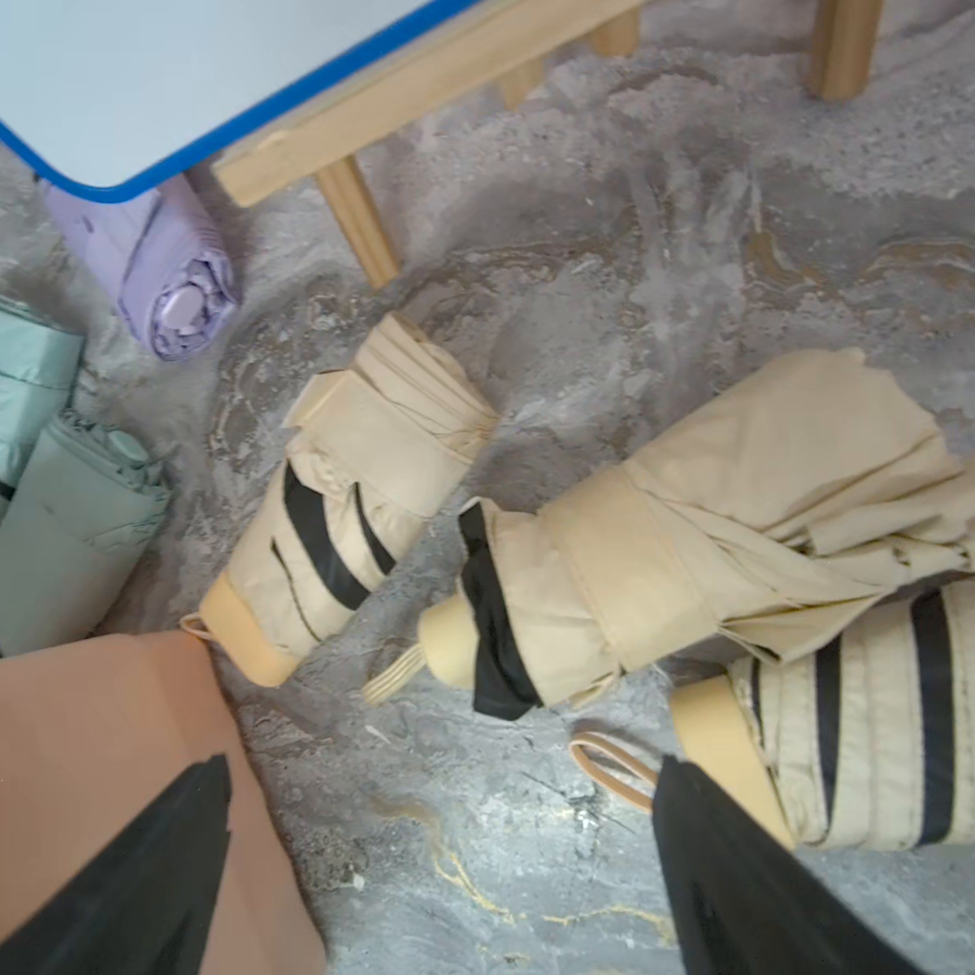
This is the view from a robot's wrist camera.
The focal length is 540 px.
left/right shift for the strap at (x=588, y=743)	Right by 5.5cm
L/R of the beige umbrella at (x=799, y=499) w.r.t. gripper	Right
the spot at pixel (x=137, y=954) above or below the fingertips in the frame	Below
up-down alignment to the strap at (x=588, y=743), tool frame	Down by 9.5cm
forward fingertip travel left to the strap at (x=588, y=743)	8.8cm
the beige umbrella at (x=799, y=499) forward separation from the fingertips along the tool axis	6.9cm
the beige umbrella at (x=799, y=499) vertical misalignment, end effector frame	Up by 1.7cm
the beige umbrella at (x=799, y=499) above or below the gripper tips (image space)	Above
